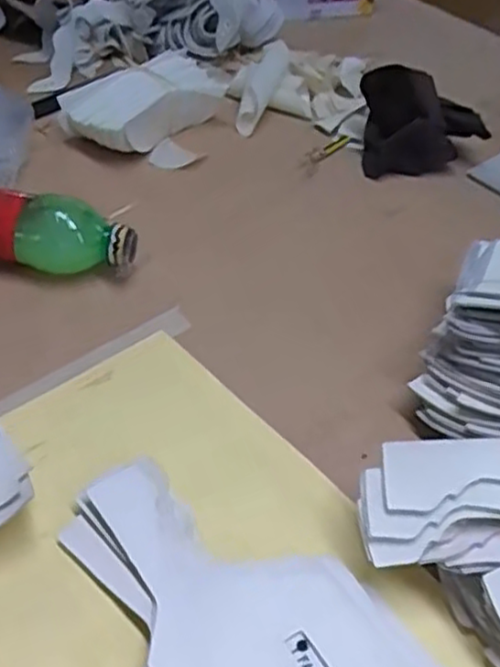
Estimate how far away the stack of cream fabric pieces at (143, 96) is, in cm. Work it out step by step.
Opposite edges: (73, 134), (211, 75)
True size ≈ 14.9 cm
Size in the image = √((211 - 73)² + (134 - 75)²) = 150 px
Focal length ≈ 710 px
Distance = focal length · true size / size in the image = 710 · 14.9 / 150 = 70.5 cm
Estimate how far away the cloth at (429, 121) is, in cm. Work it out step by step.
Opposite edges: (363, 136), (490, 135)
True size ≈ 12.0 cm
Size in the image = √((490 - 363)² + (136 - 135)²) = 127 px
Distance = focal length · true size / size in the image = 710 · 12.0 / 127 = 67.1 cm
